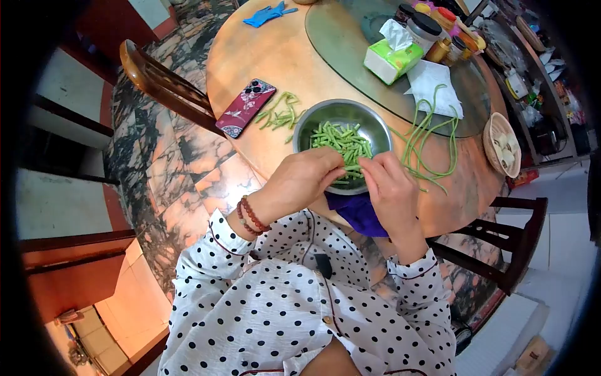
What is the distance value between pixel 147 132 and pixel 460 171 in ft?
6.496

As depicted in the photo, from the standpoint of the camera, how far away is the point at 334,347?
178 mm

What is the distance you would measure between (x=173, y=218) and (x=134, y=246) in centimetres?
57.1

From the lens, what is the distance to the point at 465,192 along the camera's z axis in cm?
43.6

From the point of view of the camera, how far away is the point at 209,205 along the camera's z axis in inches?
44.55

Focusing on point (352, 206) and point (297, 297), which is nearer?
point (297, 297)

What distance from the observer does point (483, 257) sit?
3.801ft

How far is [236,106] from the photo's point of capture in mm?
413

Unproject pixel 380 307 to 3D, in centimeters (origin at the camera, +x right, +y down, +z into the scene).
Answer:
(11.6, 18.0, 26.5)

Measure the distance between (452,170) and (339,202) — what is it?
0.348 meters

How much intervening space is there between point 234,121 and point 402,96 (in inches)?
17.30

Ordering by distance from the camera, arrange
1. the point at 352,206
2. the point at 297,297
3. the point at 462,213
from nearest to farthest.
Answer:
the point at 297,297 < the point at 352,206 < the point at 462,213

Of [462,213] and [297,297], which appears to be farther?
[462,213]

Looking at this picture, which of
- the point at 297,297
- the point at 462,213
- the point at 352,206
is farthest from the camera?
the point at 462,213

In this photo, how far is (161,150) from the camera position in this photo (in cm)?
111.1

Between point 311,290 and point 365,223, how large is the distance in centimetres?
19.1

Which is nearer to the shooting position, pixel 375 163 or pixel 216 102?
pixel 375 163

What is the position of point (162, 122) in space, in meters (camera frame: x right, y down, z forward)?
(-1.205, -0.617, 1.132)

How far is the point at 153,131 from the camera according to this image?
3.683ft

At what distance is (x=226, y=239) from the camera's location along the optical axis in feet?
0.862

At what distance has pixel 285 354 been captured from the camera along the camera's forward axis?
0.162 metres

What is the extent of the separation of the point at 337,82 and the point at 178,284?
0.563 m

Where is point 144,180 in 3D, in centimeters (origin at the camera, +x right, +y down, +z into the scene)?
(-129.6, -13.9, 108.9)
